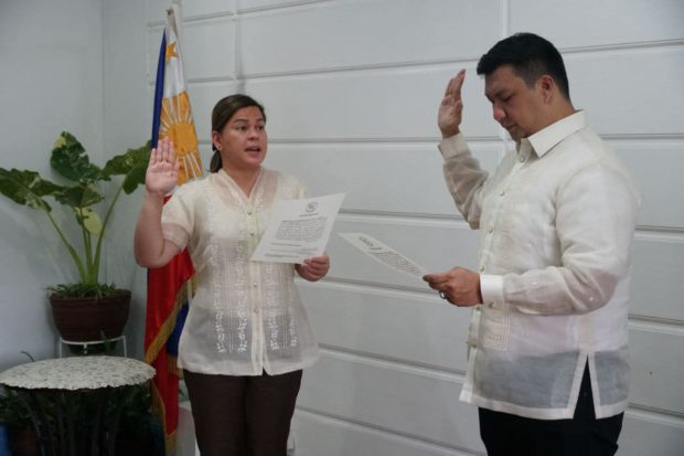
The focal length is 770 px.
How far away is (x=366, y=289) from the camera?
3.19m

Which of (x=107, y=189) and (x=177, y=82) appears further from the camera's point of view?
(x=107, y=189)

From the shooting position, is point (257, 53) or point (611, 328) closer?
point (611, 328)

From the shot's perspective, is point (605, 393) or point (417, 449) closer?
point (605, 393)

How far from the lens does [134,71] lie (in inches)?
160

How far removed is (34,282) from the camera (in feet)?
13.0

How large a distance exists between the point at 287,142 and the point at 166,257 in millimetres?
1322

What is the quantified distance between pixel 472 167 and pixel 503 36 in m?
0.86

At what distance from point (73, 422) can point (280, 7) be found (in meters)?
1.96

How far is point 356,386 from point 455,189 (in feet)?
4.58

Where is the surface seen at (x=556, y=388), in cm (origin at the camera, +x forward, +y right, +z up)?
(163, 46, -34)

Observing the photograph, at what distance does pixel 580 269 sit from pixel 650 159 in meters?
1.08

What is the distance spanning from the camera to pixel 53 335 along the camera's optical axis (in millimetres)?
4035

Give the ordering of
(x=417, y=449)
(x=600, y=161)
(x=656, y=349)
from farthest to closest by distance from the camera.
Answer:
(x=417, y=449) > (x=656, y=349) > (x=600, y=161)

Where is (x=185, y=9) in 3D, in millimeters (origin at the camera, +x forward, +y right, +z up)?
(3764, -765, 1070)

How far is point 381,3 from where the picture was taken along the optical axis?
120 inches

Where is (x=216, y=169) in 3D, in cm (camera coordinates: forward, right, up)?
(244, -40, 19)

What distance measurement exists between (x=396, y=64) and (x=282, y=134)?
2.15ft

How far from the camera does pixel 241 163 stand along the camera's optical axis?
2330 millimetres

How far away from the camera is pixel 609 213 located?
1.54 metres

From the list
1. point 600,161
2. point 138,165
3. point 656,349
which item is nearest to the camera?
point 600,161

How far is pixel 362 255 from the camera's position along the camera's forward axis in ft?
10.5

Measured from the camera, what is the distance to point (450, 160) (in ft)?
6.88
